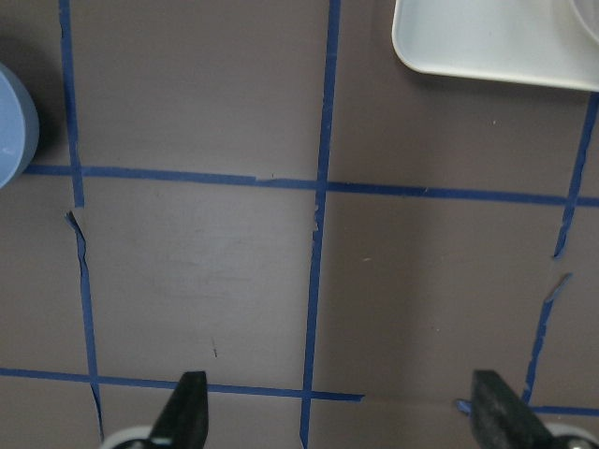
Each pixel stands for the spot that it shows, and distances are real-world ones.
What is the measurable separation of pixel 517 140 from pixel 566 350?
23.1 cm

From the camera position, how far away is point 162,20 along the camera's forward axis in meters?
0.383

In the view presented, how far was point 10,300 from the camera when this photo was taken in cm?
46.3

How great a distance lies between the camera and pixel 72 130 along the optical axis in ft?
1.350

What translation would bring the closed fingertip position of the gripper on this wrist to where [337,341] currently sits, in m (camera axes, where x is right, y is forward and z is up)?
(0.025, 0.304, -0.066)

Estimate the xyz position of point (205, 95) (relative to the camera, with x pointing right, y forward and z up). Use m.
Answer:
(-0.089, 0.400, 0.120)

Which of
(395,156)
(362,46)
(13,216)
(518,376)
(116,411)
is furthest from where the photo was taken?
(116,411)

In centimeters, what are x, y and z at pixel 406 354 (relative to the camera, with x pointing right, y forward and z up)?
(11.2, 46.5, -13.8)

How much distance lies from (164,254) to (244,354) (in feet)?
0.455

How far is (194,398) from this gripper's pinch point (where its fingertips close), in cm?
5.5

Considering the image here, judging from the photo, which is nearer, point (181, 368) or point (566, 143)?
point (566, 143)

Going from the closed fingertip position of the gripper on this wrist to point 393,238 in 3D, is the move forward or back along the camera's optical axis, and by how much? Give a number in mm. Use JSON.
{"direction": "forward", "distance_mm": 270}

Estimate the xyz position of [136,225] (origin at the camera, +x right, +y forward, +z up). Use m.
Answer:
(-0.166, 0.435, 0.000)

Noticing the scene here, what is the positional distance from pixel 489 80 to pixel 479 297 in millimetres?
211

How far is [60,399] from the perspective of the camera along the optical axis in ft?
1.624

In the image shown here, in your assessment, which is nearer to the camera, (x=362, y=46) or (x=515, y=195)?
(x=362, y=46)

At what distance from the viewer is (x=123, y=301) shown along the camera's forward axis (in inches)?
18.05

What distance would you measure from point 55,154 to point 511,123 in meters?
0.431

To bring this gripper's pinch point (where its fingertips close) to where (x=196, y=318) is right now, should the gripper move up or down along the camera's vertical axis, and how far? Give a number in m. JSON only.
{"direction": "down", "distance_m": 0.041}

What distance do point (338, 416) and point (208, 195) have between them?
0.940 feet

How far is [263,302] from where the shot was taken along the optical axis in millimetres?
454

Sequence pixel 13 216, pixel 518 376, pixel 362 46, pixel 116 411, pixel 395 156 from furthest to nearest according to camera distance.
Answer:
pixel 116 411
pixel 518 376
pixel 13 216
pixel 395 156
pixel 362 46

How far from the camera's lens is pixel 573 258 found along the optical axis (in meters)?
0.428

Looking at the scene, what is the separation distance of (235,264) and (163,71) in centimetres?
19.5

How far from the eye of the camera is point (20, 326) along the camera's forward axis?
471 millimetres

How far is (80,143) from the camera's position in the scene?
0.415 meters

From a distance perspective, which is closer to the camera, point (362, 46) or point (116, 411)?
point (362, 46)
